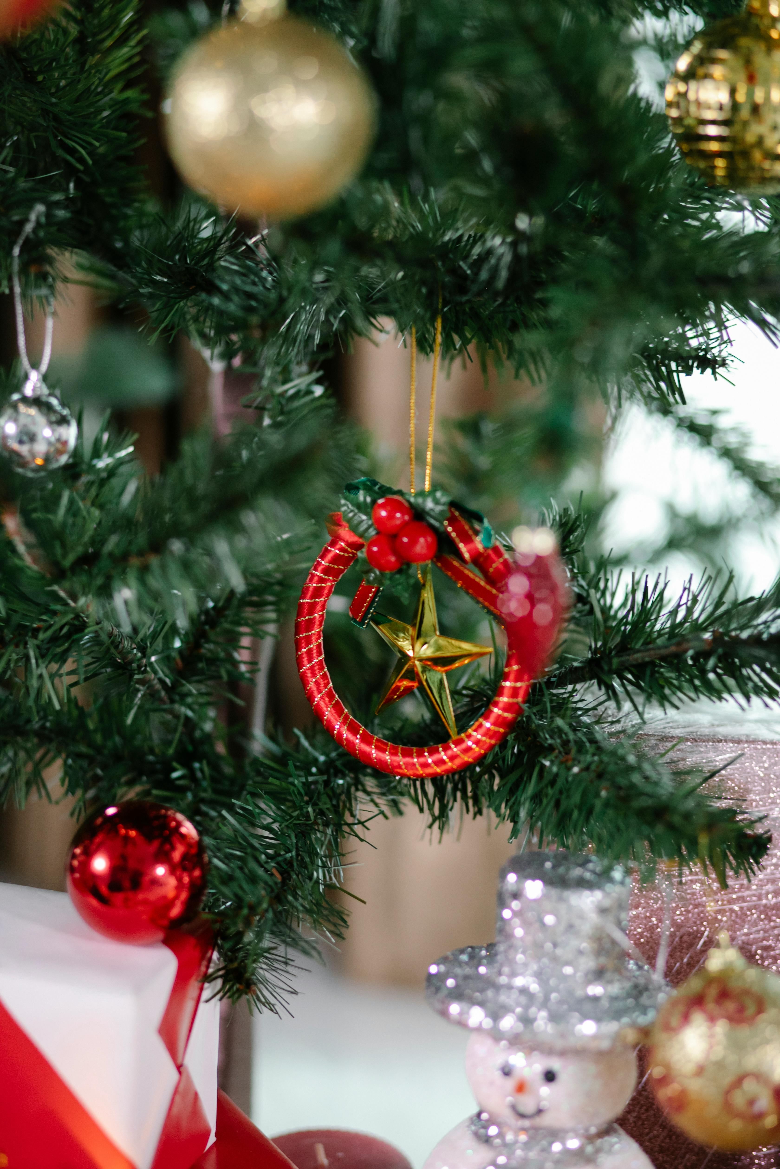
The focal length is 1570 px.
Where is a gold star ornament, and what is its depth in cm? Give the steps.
Position in the image: (425, 657)
Opposite edges: (426, 573), (451, 735)
Size in the image = √((451 - 426)² + (735 - 573)²) = 164 px
Real size ≈ 5.0 cm
Depth = focal length × real size / size in the image = 1570 × 5.0 / 164 = 47.9 cm
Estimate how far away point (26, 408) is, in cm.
47.5
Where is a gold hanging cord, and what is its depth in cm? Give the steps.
Position in the image: (414, 403)
Opposite edges: (412, 492), (440, 289)
Size in the image = √((440 - 412)² + (492 - 289)²) = 205 px
Real size ≈ 6.2 cm
Depth = focal length × real size / size in the image = 1570 × 6.2 / 205 = 47.5 cm
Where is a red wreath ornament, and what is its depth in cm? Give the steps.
Position in the image: (487, 585)
Opposite edges: (309, 701), (564, 578)
Size in the image = √((564 - 309)² + (701 - 578)²) = 283 px
Real size ≈ 8.3 cm
Depth = focal length × real size / size in the image = 1570 × 8.3 / 283 = 46.0 cm
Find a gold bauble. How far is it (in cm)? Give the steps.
Position in the image: (269, 116)
Opposite edges: (164, 109), (372, 125)
Size in the image = √((372 - 164)² + (125 - 109)²) = 209 px
Real size ≈ 5.2 cm
Depth = focal length × real size / size in the image = 1570 × 5.2 / 209 = 39.1 cm
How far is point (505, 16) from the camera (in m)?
0.35
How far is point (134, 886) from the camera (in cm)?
49.5
